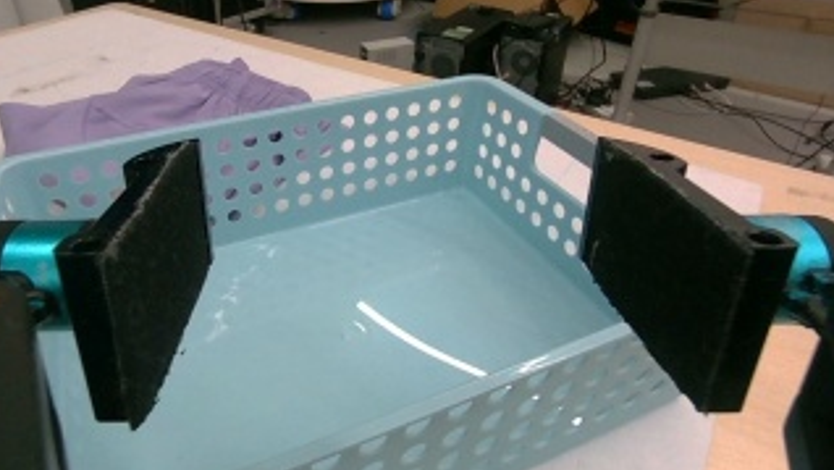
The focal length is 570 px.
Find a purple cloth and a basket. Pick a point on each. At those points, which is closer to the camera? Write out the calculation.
Purple cloth: pixel (211, 90), depth ~ 47.0 cm
Basket: pixel (410, 353), depth ~ 28.6 cm
Compare the depths: 28.6 < 47.0
Closer: basket
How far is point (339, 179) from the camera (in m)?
0.365
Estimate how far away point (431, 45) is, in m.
1.732
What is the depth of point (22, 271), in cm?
8.0
